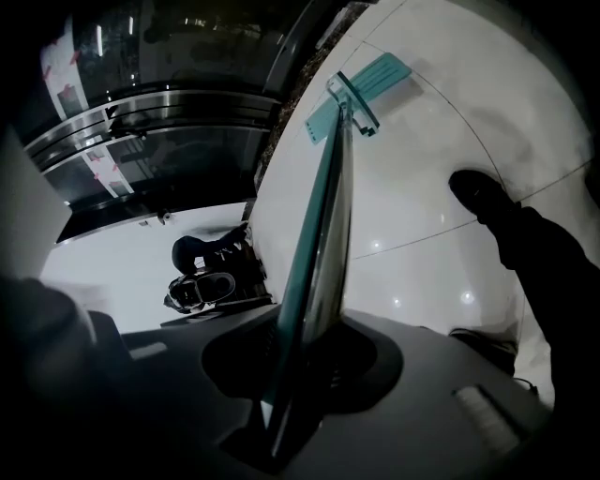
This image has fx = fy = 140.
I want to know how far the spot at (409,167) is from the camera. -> 37.0 cm
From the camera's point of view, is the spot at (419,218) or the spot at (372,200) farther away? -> The spot at (372,200)
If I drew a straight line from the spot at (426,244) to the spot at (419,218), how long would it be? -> 8.7 cm
